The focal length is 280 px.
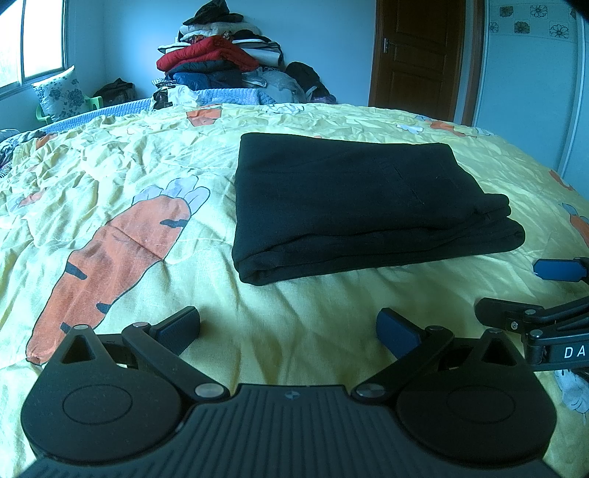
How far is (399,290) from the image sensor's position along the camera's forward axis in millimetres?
162

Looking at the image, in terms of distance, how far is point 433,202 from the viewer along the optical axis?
0.210 m

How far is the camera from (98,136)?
0.440m

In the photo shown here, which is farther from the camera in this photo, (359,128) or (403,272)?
(359,128)

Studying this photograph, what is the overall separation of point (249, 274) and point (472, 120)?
1.624 m

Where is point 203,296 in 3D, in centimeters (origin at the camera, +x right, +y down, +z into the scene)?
(-5.3, 2.8, 15.4)

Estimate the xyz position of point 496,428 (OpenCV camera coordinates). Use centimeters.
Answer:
(4.5, 4.0, 3.8)

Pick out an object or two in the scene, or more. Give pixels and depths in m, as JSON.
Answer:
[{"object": "brown door", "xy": [419, 55], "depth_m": 1.760}, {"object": "yellow carrot-print bedspread", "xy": [122, 191], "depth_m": 0.255}]

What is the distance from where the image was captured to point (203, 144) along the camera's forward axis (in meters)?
0.367

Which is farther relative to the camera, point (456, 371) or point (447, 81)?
point (447, 81)

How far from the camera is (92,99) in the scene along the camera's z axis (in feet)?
4.738

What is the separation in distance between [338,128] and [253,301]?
397mm

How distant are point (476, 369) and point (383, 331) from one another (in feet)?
0.232

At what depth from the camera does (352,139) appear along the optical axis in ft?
1.309

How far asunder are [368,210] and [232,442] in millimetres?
174

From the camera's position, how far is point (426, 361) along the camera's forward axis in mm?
72

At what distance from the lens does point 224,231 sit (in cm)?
19.8

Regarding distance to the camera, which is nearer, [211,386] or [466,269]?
[211,386]
